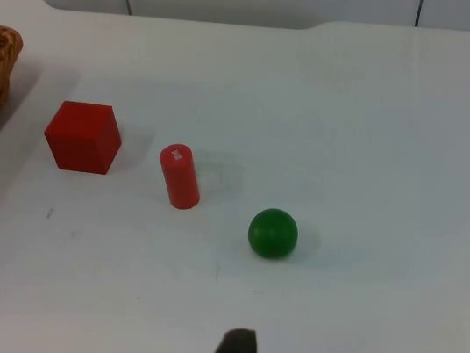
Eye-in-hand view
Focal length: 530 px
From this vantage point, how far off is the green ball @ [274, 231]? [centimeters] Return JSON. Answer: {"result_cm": 45.1}
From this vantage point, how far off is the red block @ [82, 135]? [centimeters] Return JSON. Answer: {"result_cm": 50.4}
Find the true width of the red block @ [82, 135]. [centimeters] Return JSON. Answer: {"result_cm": 7.3}
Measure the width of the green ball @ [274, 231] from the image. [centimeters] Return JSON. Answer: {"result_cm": 4.2}
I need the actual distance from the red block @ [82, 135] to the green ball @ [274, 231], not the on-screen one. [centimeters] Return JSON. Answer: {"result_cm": 20.7}
